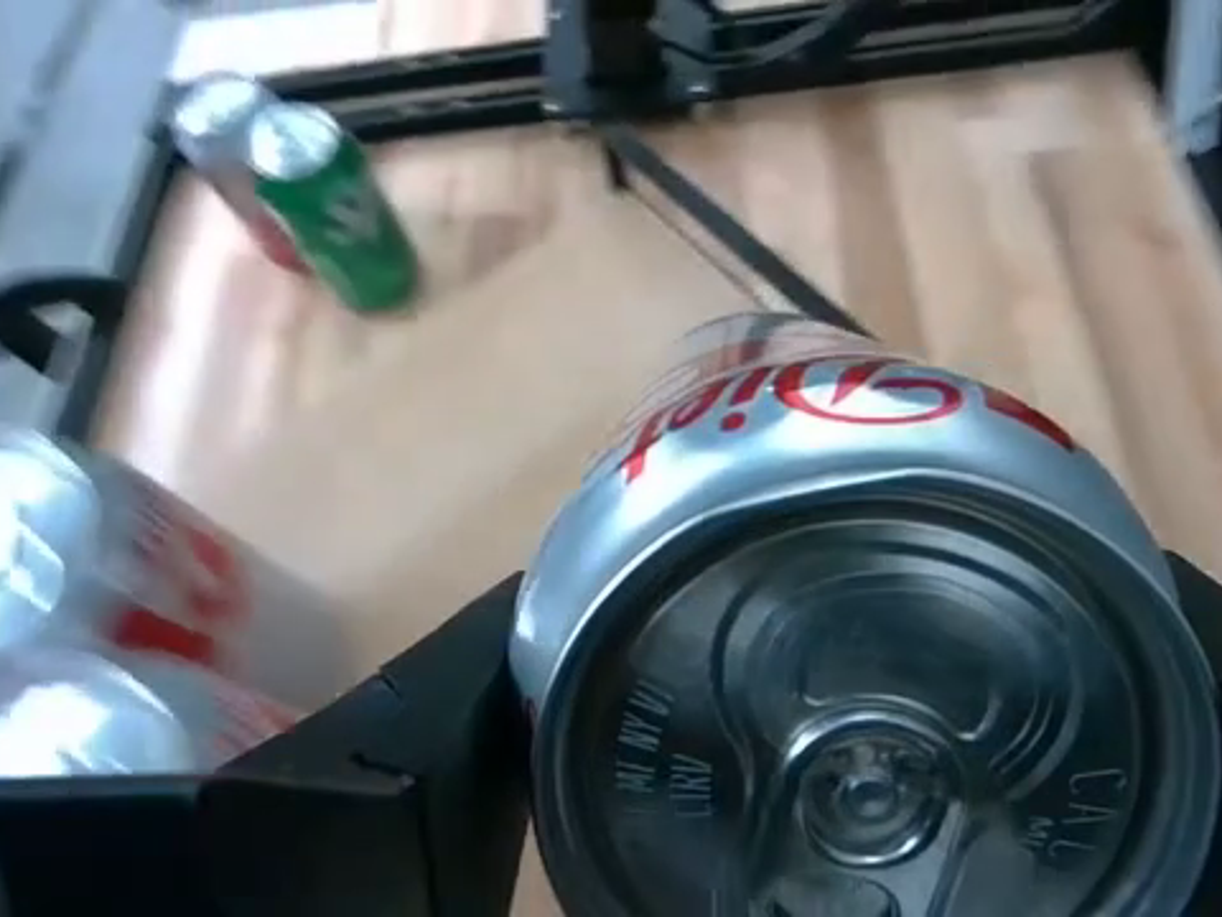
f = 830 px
- Is a small rightward camera yaw a good way to centre the green can at (309,161)?
- no
- Calling sorted(objects, key=lambda o: o.y) on pixel coordinates with y pointing down, which is last, the green can at (309,161) or the Diet Coke can at (36,551)?
- the Diet Coke can
